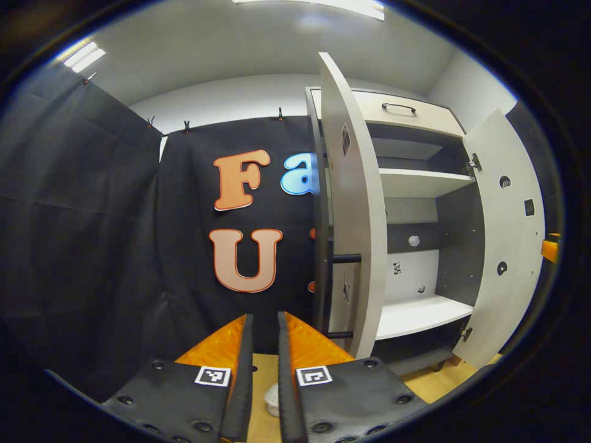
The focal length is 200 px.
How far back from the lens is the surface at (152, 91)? 100.6 centimetres
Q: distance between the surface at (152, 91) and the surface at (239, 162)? 151.7 centimetres
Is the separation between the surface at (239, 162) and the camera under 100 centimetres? yes
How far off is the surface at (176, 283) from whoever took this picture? 64.2 centimetres
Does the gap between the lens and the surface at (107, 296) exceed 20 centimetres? yes
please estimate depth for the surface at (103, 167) 42.2 centimetres
